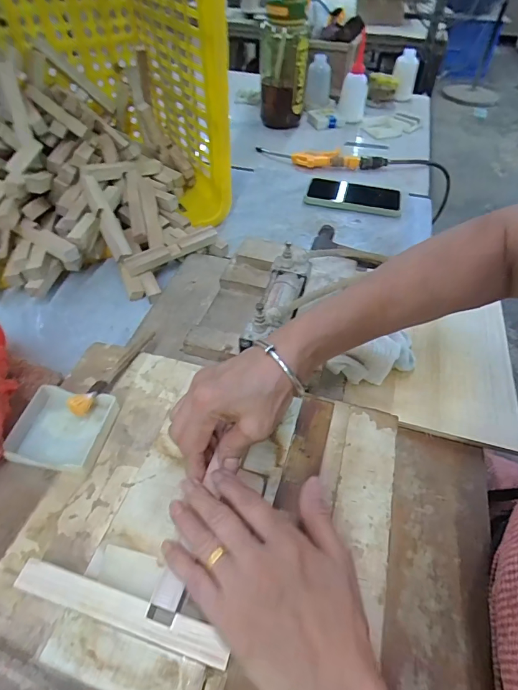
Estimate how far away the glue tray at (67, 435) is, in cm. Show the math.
Edge pixels: (17, 420), (106, 438)
Real size ≈ 8.1 cm
Size in pixels = sqrt((106 - 17)^2 + (438 - 420)^2) = 91 px
Focal length ≈ 400 px
Distance = focal length * real size / size in pixels = 400 * 8.1 / 91 = 35.6 cm
